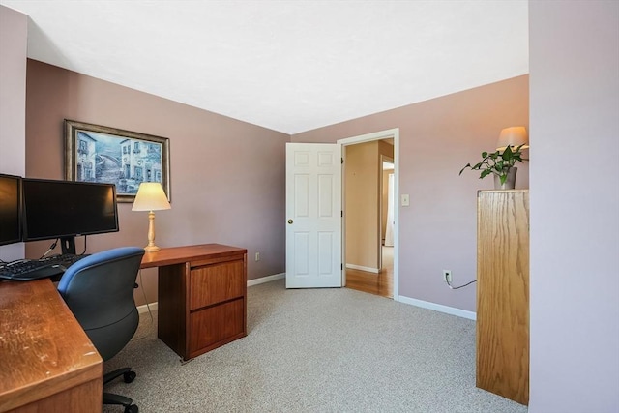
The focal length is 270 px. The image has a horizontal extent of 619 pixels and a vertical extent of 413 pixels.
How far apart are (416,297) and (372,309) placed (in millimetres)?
550

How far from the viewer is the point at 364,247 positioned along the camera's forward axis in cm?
473

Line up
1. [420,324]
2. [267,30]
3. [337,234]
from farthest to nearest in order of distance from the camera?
1. [337,234]
2. [420,324]
3. [267,30]

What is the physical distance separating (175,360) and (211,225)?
163 centimetres

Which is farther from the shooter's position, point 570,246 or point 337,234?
point 337,234

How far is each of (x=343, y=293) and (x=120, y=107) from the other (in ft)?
10.4

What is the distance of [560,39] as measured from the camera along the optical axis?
43.8 inches

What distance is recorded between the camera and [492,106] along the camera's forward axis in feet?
8.34

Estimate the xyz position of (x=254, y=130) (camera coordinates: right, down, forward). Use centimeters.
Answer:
(-77, -108, 378)

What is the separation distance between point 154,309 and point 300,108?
9.04 ft

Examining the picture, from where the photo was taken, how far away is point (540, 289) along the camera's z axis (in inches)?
45.8

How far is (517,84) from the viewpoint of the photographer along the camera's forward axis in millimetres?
2406

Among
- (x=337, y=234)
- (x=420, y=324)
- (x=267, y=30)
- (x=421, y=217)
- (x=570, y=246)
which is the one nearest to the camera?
(x=570, y=246)

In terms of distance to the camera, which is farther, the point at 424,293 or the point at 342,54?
the point at 424,293

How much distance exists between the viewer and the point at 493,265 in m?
1.58

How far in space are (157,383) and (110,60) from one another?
7.94 ft

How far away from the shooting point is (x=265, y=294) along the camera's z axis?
333 centimetres

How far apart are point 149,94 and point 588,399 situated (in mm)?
3792

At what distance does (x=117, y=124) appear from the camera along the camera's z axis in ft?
8.41

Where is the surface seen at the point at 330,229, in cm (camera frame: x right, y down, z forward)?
(28, 32, 366)

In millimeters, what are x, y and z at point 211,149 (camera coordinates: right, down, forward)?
(-1204, -700, 3279)

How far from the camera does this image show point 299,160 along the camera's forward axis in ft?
12.0

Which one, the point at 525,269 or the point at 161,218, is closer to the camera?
the point at 525,269
